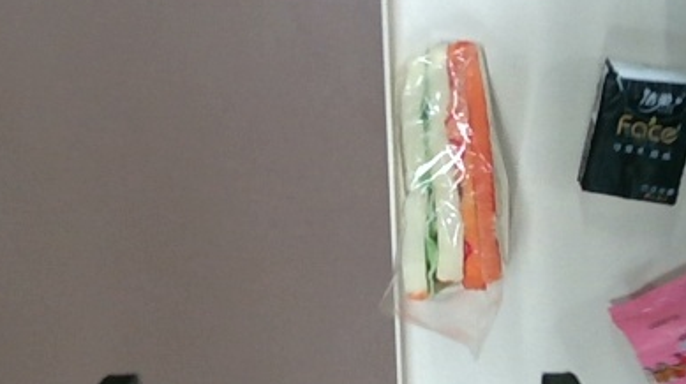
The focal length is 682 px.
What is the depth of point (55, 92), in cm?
43.6
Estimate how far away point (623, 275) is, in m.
0.416
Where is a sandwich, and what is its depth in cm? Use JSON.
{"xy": [450, 192], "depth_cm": 37.4}
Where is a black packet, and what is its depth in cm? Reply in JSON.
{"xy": [642, 134], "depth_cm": 36.5}
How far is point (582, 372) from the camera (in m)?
0.436
